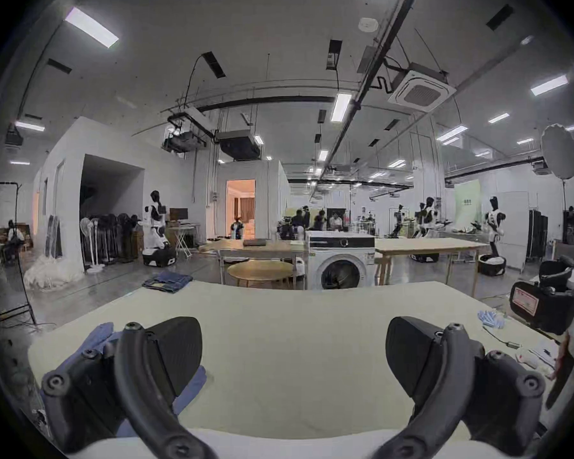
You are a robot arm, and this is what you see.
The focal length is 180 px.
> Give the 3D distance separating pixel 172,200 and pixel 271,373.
589 cm
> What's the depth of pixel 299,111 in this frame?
614 cm
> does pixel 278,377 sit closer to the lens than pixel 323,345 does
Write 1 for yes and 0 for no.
1
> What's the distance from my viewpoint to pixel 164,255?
303 cm
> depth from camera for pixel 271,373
40 cm
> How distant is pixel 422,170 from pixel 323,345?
711 cm
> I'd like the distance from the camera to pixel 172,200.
492 cm
